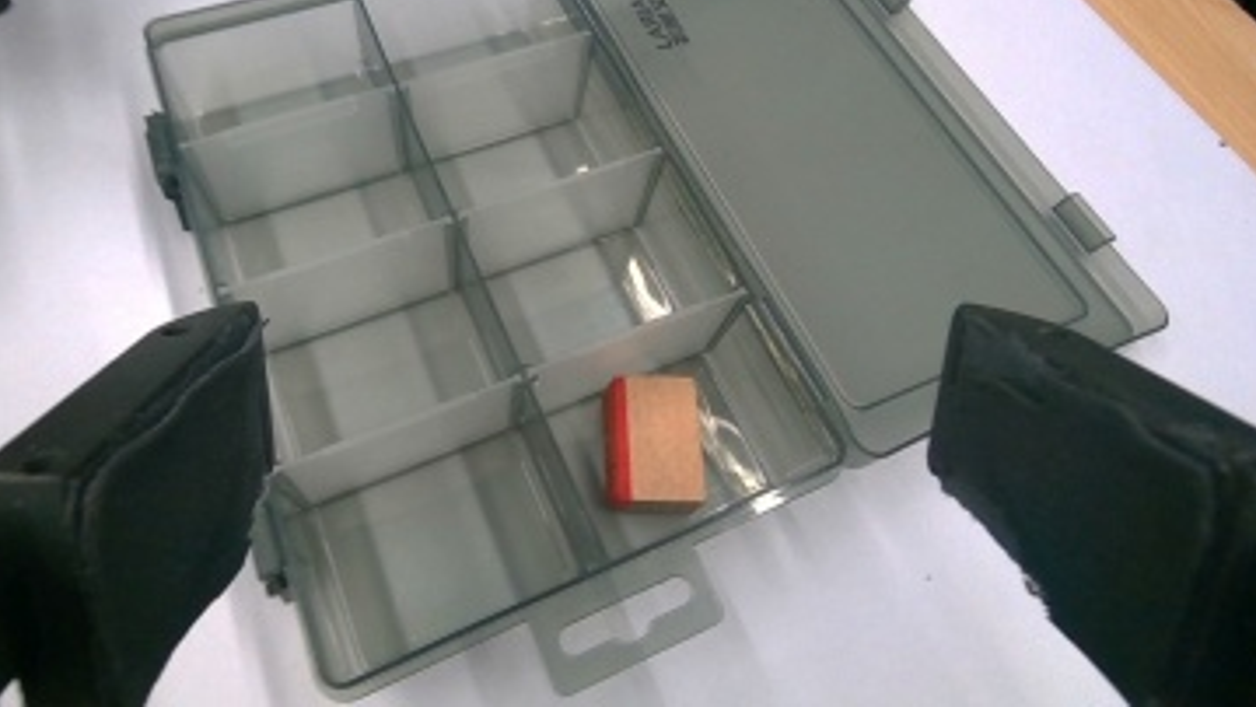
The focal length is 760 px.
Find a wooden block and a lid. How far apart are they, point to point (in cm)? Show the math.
Wooden block: at (652, 404), depth ≈ 20.9 cm
Lid: at (897, 215), depth ≈ 26.1 cm
Difference across the image ≈ 10.9 cm
Depth difference = 26.1 - 20.9 = 5.2 cm
Straight-line distance = √(difference across the image² + depth difference²) = √(10.9² + 5.2²) = 12.1 cm
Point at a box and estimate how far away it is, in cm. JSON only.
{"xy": [711, 243], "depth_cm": 21.1}
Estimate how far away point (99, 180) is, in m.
0.25
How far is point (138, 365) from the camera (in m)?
0.08
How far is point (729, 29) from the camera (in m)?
0.28
